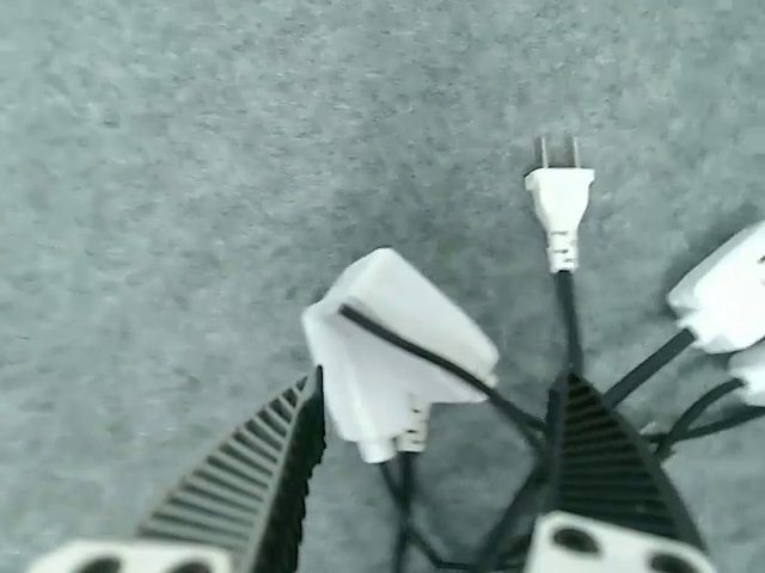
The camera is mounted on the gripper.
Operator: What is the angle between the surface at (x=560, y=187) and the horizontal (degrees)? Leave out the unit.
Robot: 7
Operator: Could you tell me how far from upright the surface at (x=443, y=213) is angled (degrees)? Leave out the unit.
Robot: 90
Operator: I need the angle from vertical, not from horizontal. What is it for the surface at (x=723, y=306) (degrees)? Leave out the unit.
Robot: 83
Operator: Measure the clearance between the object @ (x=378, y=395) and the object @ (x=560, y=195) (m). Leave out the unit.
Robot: 0.05
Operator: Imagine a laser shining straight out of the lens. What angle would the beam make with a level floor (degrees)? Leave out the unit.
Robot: 79
